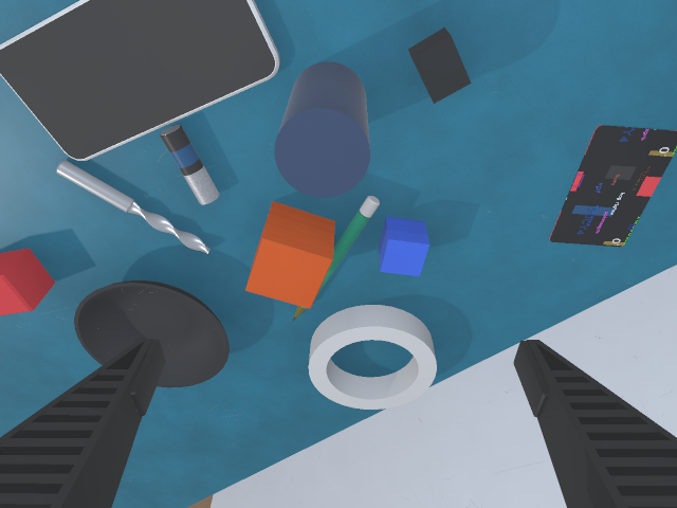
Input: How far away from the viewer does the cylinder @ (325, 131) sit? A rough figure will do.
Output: 8 inches.
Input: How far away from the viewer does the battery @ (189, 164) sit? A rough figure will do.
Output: 11 inches.
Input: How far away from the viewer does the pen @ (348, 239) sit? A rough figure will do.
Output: 13 inches.
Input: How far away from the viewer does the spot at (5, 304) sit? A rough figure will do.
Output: 13 inches.
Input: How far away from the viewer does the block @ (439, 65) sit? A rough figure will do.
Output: 9 inches.
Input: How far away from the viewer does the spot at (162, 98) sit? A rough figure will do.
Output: 10 inches.
